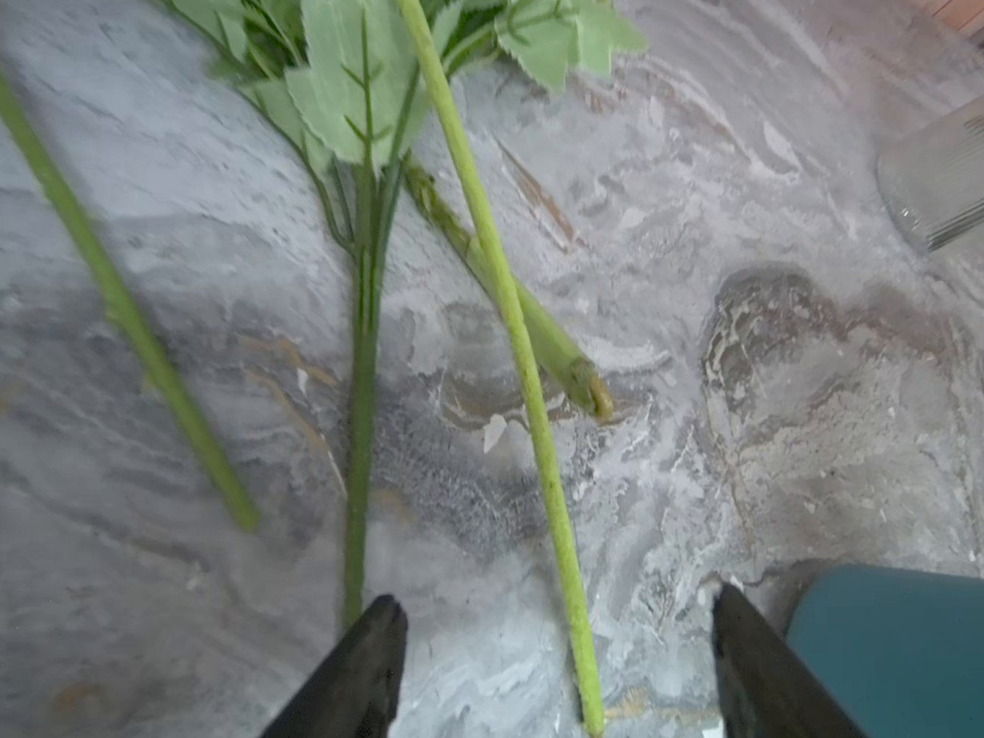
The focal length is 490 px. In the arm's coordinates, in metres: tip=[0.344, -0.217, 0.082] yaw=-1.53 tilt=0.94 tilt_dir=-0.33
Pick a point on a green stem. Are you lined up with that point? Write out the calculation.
Green stem: at (122, 312)
Where the gripper would land if it went straight down: (452, 593)
Gap right in the image: about -0.094 m
Gap up in the image: about 0.067 m
Image right, in the arm's axes = (cos(yaw), sin(yaw)) = (cos(-1.53), sin(-1.53)) = (0.041, -0.999)
Image up, in the arm's axes = (-sin(yaw), cos(yaw)) = (0.999, 0.041)
Move = gap right * image right + gap up * image up = -0.094 * (0.041, -0.999) + 0.067 * (0.999, 0.041) = (0.063, 0.097) m
New position = tip + move = (0.344, -0.217) + (0.063, 0.097) = (0.407, -0.120) m
Length of the move = sqrt(0.063^2 + 0.097^2) = 0.116 m
Lined up (within 0.02 m)? 0.116 >= 0.02, so no
